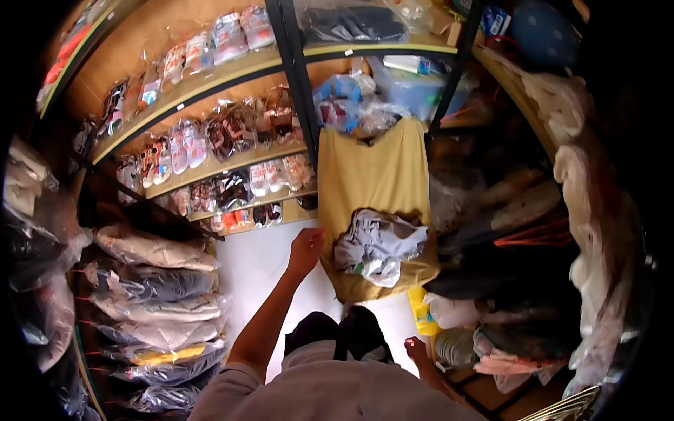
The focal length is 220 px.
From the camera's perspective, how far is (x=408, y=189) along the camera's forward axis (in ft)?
3.03

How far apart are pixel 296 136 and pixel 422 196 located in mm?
617

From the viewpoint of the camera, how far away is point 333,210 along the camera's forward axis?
958 millimetres

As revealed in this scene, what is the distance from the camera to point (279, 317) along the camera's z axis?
399 millimetres

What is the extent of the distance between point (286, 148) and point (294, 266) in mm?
460

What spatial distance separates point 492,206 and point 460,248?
291 millimetres

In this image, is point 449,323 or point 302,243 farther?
point 449,323

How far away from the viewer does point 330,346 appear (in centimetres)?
50.5

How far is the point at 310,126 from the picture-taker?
0.65 metres

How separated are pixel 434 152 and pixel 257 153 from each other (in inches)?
34.01

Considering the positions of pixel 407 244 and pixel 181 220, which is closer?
pixel 407 244

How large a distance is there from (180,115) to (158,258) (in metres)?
0.69

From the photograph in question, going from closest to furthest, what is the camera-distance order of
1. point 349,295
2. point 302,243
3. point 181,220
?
1. point 302,243
2. point 349,295
3. point 181,220

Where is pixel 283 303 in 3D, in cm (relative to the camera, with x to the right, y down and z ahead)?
(-10.0, 18.1, 40.6)

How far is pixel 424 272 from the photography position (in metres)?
0.91

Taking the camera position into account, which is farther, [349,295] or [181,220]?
[181,220]

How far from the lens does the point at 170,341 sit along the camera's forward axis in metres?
0.62

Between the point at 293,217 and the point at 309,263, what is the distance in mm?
1058

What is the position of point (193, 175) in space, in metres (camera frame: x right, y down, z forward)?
(-0.590, -0.167, 0.759)

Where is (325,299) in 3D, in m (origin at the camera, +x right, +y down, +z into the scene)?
(-0.048, 0.587, 1.409)

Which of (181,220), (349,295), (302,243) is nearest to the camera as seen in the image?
(302,243)

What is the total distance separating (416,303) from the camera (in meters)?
1.22

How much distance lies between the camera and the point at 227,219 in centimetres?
147.2
